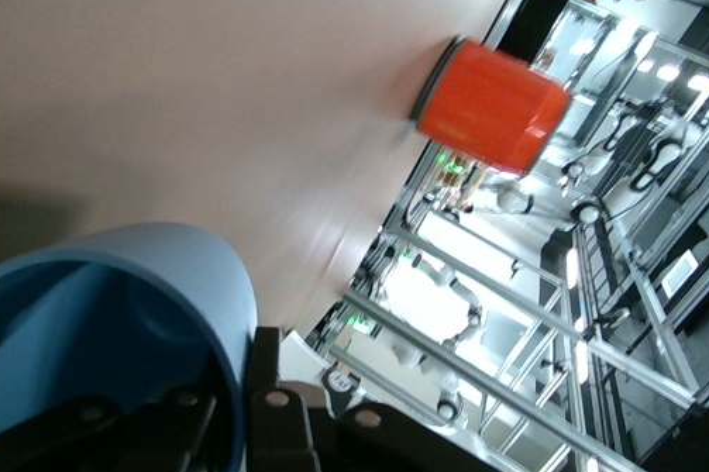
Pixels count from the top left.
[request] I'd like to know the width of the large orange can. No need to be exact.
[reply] 189mm.
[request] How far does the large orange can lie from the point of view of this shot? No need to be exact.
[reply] 847mm.
